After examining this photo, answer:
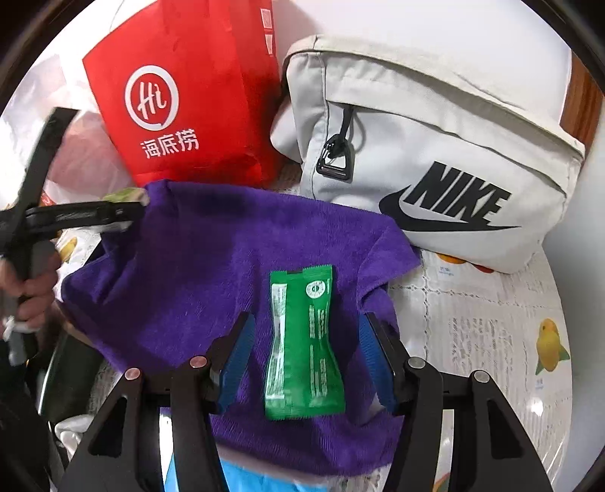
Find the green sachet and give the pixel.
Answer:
(302, 340)

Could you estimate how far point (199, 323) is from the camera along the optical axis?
0.18 metres

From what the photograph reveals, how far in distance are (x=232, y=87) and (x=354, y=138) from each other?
0.13 metres

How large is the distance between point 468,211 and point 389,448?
0.625 ft

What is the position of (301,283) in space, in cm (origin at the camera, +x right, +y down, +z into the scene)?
(-0.5, 2.2, 19.7)

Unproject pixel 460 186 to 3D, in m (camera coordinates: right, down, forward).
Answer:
(0.121, -0.056, 0.150)

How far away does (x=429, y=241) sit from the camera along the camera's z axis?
19.8cm

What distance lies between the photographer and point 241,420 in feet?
0.38

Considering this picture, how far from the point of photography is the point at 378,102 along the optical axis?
139 millimetres

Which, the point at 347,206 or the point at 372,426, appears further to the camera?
the point at 347,206

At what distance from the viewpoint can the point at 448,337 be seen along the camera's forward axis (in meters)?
0.17

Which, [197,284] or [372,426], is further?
[197,284]

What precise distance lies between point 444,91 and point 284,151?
0.17 meters

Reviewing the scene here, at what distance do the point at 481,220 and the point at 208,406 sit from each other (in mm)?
225

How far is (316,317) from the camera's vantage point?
17.3 cm

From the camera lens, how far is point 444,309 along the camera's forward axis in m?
0.18

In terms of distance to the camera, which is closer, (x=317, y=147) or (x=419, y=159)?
(x=419, y=159)

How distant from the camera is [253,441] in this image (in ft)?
0.33
